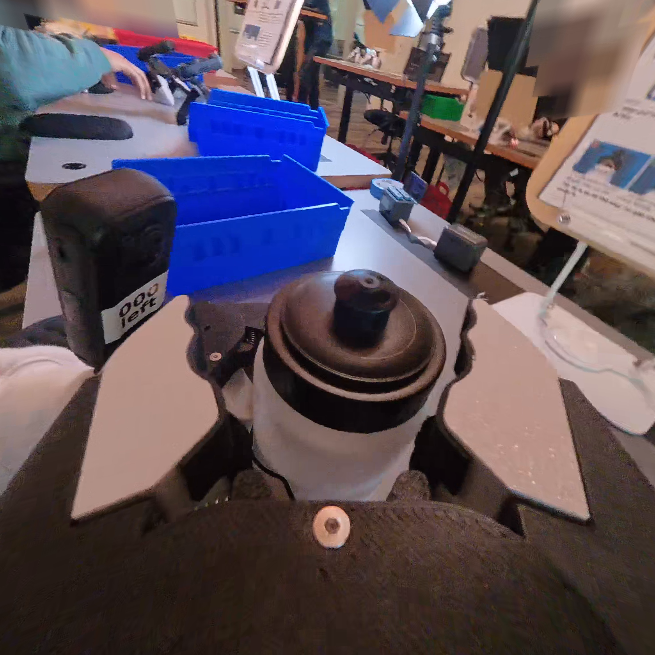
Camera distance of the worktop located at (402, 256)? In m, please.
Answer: Around 0.574 m.
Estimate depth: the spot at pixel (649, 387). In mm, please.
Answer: Roughly 417 mm from the viewpoint.
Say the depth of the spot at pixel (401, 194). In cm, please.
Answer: The camera is 65.6 cm from the spot at pixel (401, 194).
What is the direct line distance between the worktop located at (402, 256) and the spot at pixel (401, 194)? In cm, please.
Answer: 17.4 cm or so.
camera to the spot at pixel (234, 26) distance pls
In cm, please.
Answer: The spot at pixel (234, 26) sits about 427.1 cm away.
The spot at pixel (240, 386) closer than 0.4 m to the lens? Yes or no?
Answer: Yes
